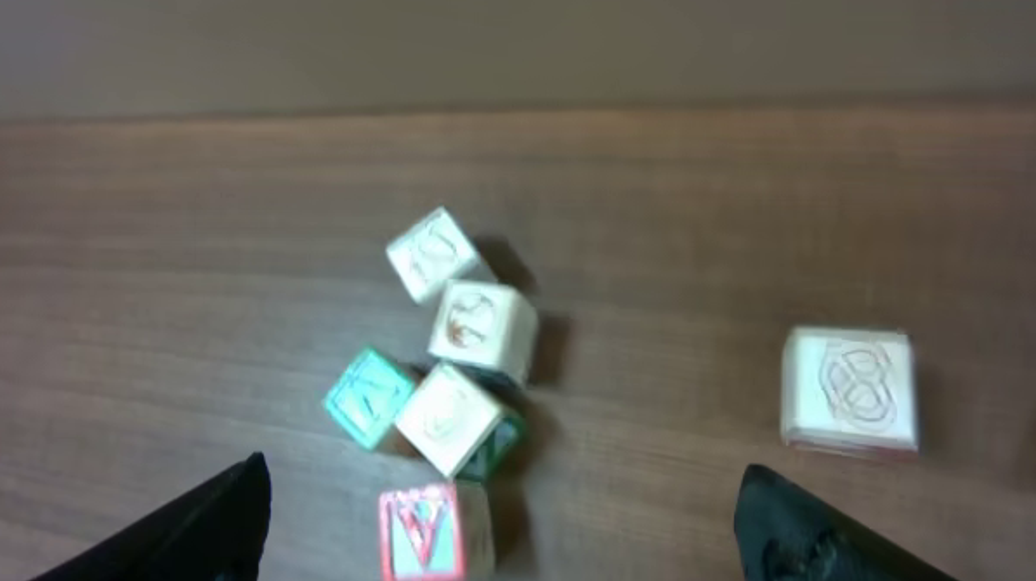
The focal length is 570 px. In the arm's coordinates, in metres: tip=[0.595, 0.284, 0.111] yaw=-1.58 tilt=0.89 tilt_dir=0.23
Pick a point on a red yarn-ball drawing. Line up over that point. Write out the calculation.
Red yarn-ball drawing: at (858, 370)
Spot straight below the gripper: (597, 517)
Gap right in the picture ≈ 0.083 m
Gap up in the picture ≈ 0.038 m
Picture right, in the arm's axes = (cos(yaw), sin(yaw)) = (cos(-1.58), sin(-1.58)) = (-0.009, -1.000)
Picture up, in the arm's axes = (-sin(yaw), cos(yaw)) = (1.000, -0.009)
Move = gap right × picture right + gap up × picture up = 0.083 × (-0.009, -1.000) + 0.038 × (1.000, -0.009) = (0.037, -0.083) m
New position = tip + move = (0.595, 0.284) + (0.037, -0.083) = (0.632, 0.201) m
Length of the move = √(0.037² + (-0.083)²) = 0.091 m
Already lined up (within 0.02 m)? 0.091 ≥ 0.02, so no
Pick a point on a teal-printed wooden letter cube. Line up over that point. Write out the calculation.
Teal-printed wooden letter cube: at (367, 398)
Spot straight below the gripper: (597, 517)
Gap right in the picture ≈ -0.078 m
Gap up in the picture ≈ 0.039 m
Picture right, in the arm's axes = (cos(yaw), sin(yaw)) = (cos(-1.58), sin(-1.58)) = (-0.009, -1.000)
Picture up, in the arm's axes = (-sin(yaw), cos(yaw)) = (1.000, -0.009)
Move = gap right × picture right + gap up × picture up = -0.078 × (-0.009, -1.000) + 0.039 × (1.000, -0.009) = (0.040, 0.078) m
New position = tip + move = (0.595, 0.284) + (0.040, 0.078) = (0.635, 0.362) m
Length of the move = √(0.040² + 0.078²) = 0.088 m
Already lined up (within 0.02 m)? 0.088 ≥ 0.02, so no
